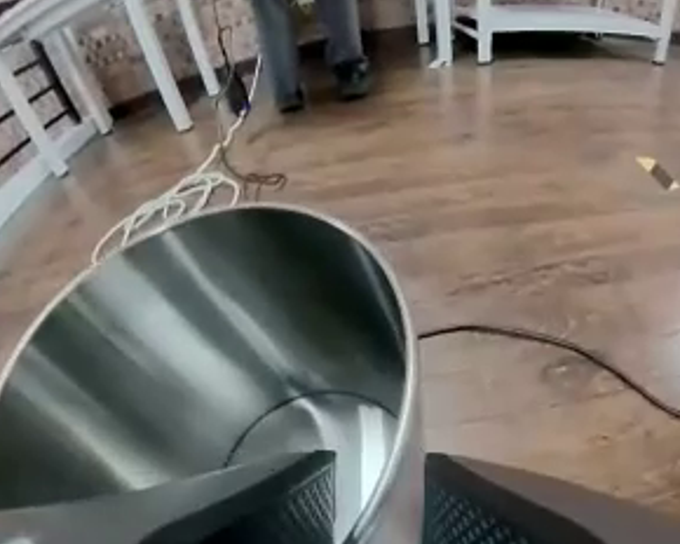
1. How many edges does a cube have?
A cube has 12 edges.
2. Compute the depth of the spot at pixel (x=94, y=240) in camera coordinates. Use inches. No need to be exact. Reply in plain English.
36 inches from the camera.
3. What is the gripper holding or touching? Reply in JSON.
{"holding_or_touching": "rim of a shiny metal bin"}
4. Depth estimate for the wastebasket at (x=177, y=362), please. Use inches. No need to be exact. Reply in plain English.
Approximately 8 inches.
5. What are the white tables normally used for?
Putting things on
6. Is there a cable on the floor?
Yes, more than one
